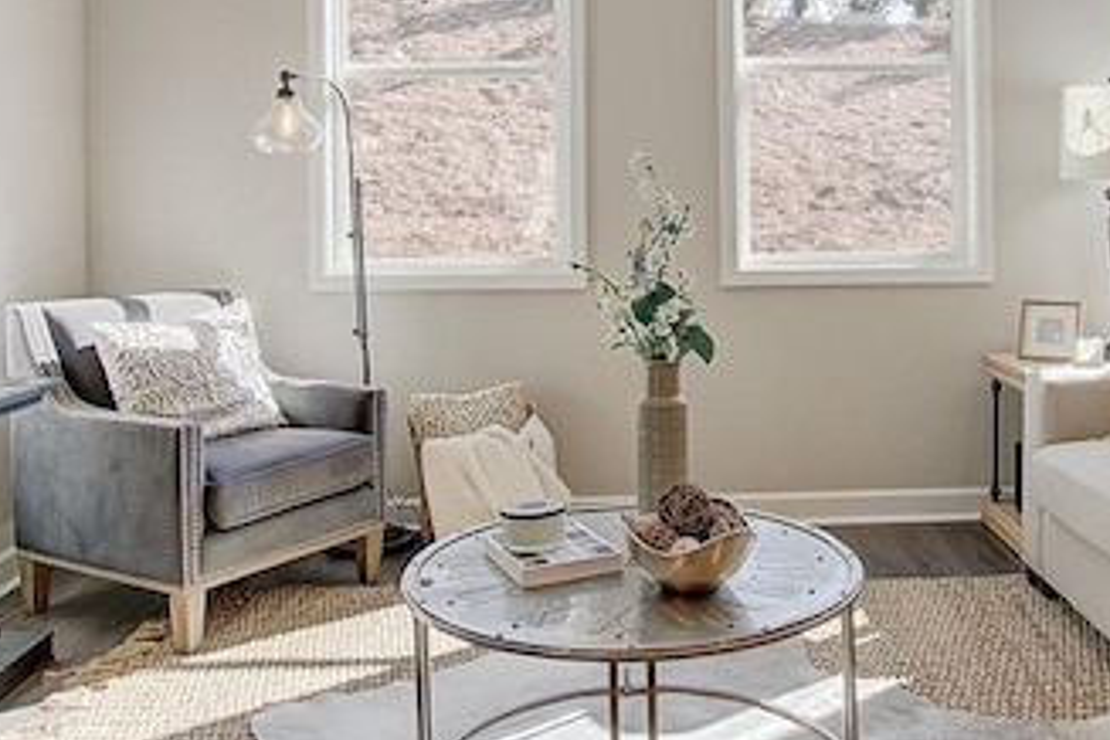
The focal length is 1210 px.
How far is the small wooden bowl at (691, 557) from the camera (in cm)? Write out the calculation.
Opposite edges: (628, 545), (754, 540)
Actual span ≈ 22.1 cm
Apparent span = √((754 − 628)² + (545 − 540)²) = 126 px
Depth = focal length × actual span ÷ apparent span = 1210 × 22.1 ÷ 126 = 212.2 cm
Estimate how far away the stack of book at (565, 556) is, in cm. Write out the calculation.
Opposite edges: (485, 553), (622, 540)
Actual span ≈ 25.8 cm
Apparent span = √((622 − 485)² + (553 − 540)²) = 138 px
Depth = focal length × actual span ÷ apparent span = 1210 × 25.8 ÷ 138 = 226.2 cm
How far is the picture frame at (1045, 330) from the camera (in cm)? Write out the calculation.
Opposite edges: (1018, 330), (1081, 330)
Actual span ≈ 22.0 cm
Apparent span = 1081 − 1018 = 63 px
Depth = focal length × actual span ÷ apparent span = 1210 × 22.0 ÷ 63 = 422.5 cm
